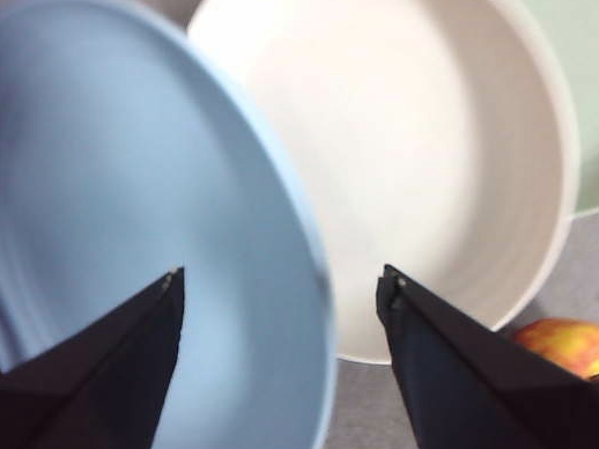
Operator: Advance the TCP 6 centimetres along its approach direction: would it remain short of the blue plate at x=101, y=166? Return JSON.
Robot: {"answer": true}
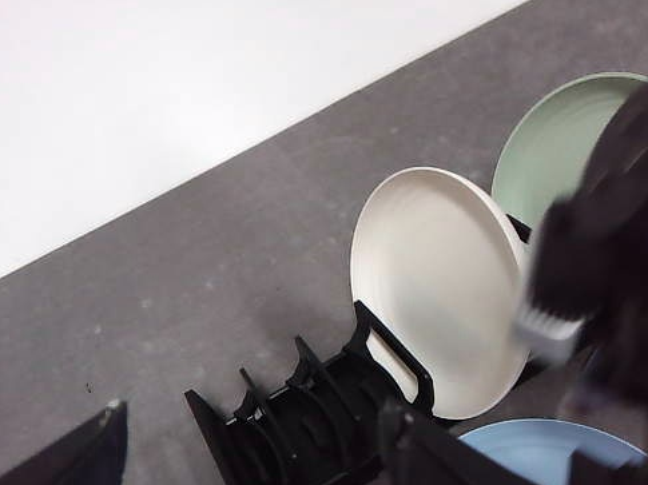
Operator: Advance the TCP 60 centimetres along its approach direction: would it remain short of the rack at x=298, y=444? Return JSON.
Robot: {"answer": false}
